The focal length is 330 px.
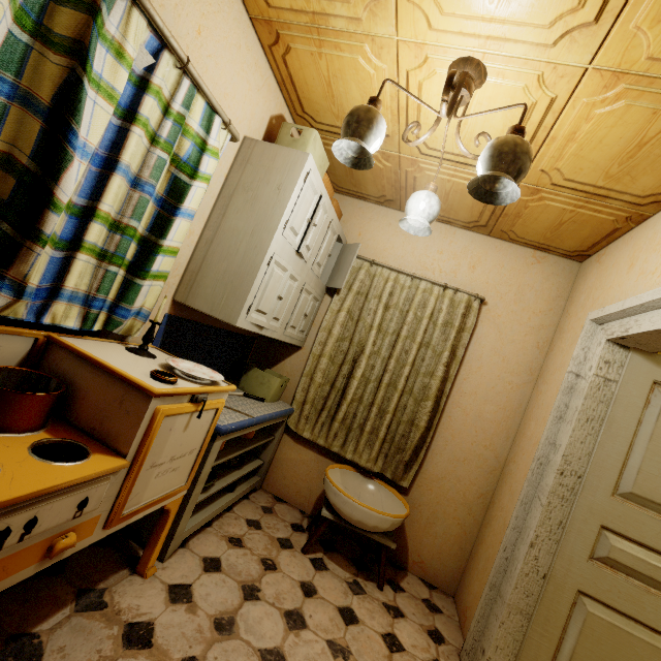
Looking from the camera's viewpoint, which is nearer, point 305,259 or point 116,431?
point 116,431

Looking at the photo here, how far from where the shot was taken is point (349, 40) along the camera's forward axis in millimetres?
1680

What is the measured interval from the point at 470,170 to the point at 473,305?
1071 mm

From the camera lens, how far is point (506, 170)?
1254mm

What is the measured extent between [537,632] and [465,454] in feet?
3.75

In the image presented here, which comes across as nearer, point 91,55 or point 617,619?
point 91,55

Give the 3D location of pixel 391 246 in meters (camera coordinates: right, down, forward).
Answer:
(0.59, -0.80, 3.15)

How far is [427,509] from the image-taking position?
9.07ft

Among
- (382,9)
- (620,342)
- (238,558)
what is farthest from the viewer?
(238,558)

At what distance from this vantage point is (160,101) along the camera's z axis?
1.44 m

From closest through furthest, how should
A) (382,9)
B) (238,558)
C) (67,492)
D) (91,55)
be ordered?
1. (67,492)
2. (91,55)
3. (382,9)
4. (238,558)

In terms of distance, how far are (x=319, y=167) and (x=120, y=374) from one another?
1.84m

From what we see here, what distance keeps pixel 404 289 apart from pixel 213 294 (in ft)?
5.63

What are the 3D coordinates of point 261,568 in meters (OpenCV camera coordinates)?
(-0.43, 1.50, 2.09)

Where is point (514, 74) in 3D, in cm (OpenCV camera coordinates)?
(84, -117, 151)

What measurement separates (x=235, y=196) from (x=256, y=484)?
2.35m

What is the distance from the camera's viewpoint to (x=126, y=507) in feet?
4.36

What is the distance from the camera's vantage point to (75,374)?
4.38 ft

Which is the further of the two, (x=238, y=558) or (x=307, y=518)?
(x=307, y=518)

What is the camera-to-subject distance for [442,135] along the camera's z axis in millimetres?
2043

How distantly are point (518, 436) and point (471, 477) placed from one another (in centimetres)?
51

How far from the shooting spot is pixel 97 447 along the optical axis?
1.23m

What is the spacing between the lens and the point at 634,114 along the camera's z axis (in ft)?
4.81
